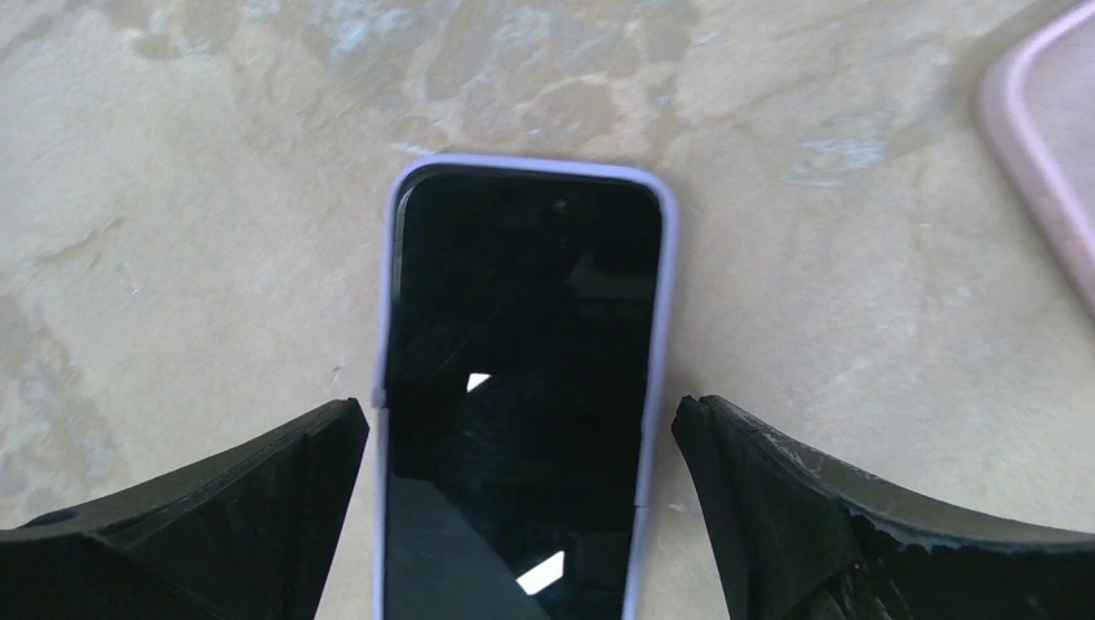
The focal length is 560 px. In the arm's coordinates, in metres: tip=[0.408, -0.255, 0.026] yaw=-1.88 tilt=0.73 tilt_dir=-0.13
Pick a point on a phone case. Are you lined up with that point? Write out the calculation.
Phone case: pixel (500, 162)
Going straight down, the gripper lands at: (530, 403)
Gap right in the picture ≈ -0.008 m
Gap up in the picture ≈ 0.066 m
Picture right, in the arm's axes = (cos(yaw), sin(yaw)) = (cos(-1.88), sin(-1.88)) = (-0.304, -0.953)
Picture up, in the arm's axes = (-sin(yaw), cos(yaw)) = (0.953, -0.304)
Move = gap right × picture right + gap up × picture up = -0.008 × (-0.304, -0.953) + 0.066 × (0.953, -0.304) = (0.065, -0.012) m
New position = tip + move = (0.408, -0.255) + (0.065, -0.012) = (0.473, -0.267) m
Distance to move = √(0.065² + (-0.012)²) = 0.066 m
Lined up (within 0.02 m)? 0.066 ≥ 0.02, so no
